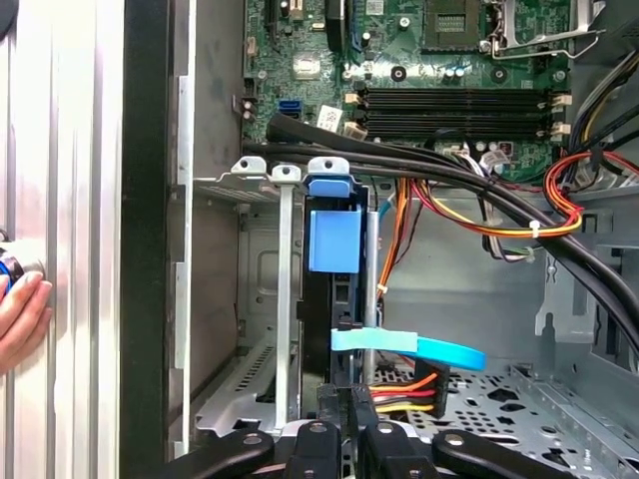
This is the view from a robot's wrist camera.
Kindly provide the distance between the spot at (369,352) and the spot at (77,338). In cm, please. Answer: 29.2
Kindly provide the distance between the spot at (511,348) and the spot at (550,307). In cm, please. Answer: 7.5
Kindly provide the distance between the spot at (84,255) and the spot at (120,411). In cm, please. Answer: 23.1
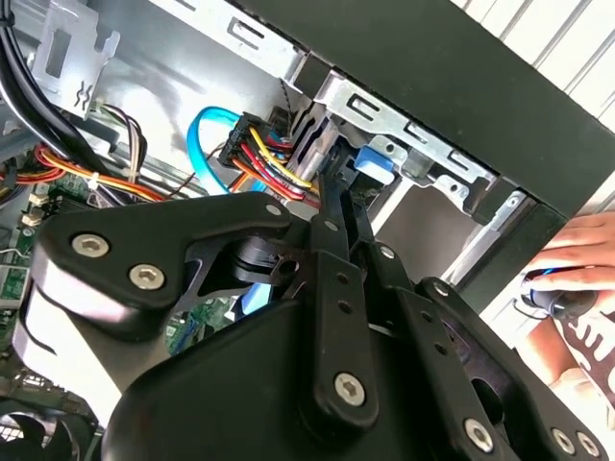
Kindly provide the distance between the spot at (97,408) and the spot at (582,275). In cm, please. Answer: 40.4
Kindly provide the distance between the spot at (214,416) and the spot at (463,219). In cm, please. Answer: 17.4
Kindly provide the distance between the spot at (326,25) and the spot at (350,130). In cm, please. Answer: 4.9
